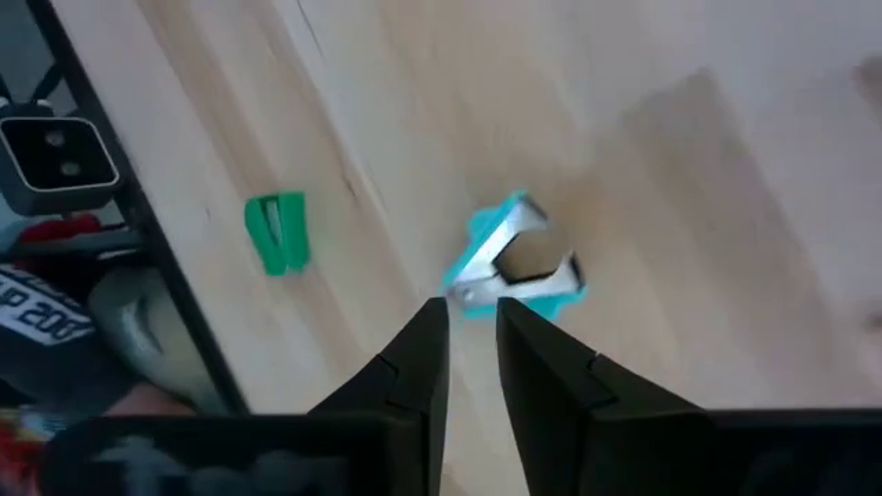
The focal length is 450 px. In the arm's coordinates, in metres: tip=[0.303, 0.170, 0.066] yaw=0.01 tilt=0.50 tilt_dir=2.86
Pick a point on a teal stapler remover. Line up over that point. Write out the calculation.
Teal stapler remover: pixel (480, 291)
Spot straight below the gripper: (553, 260)
Offset right in the image ≈ -0.025 m
Offset up in the image ≈ -0.014 m
Image right, in the arm's axes = (cos(yaw), sin(yaw)) = (cos(0.01), sin(0.01)) = (1.000, 0.010)
Image up, in the arm's axes = (-sin(yaw), cos(yaw)) = (-0.010, 1.000)
Move = offset right · image right + offset up · image up = -0.025 · (1.000, 0.010) + (-0.014) · (-0.010, 1.000) = (-0.025, -0.014) m
New position = tip + move = (0.303, 0.170) + (-0.025, -0.014) = (0.278, 0.156) m
Distance to move = √((-0.025)² + (-0.014)²) = 0.029 m
Lined up already (within 0.02 m)? 0.029 ≥ 0.02, so no
